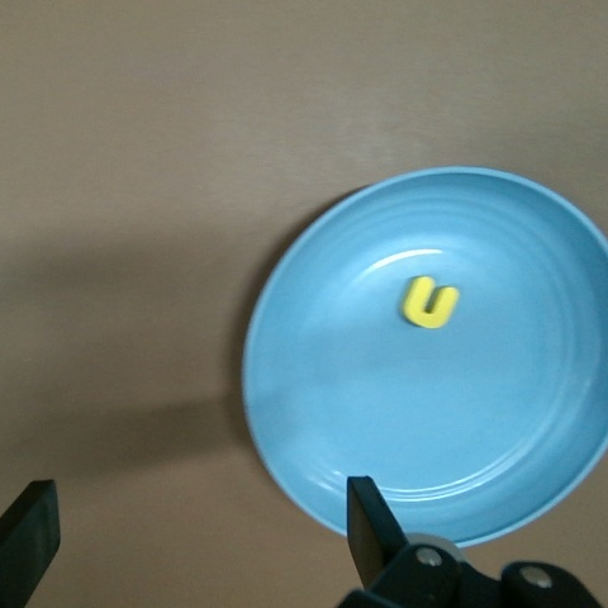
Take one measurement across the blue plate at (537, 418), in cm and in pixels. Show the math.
Real size ≈ 19.0 cm
Opposite edges: (422, 530), (460, 168)
Size in pixels = √((460 − 422)² + (530 − 168)²) = 364 px
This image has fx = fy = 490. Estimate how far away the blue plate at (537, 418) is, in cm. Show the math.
Distance from the camera = focal length × real size / size in pixels = 490 × 19.0 / 364 = 25.6 cm
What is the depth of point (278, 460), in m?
0.248
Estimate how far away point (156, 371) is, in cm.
25.9
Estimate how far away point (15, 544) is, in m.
0.120
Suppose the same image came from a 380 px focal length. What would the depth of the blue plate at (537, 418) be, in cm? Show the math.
Distance from the camera = focal length × real size / size in pixels = 380 × 19.0 / 364 = 19.8 cm
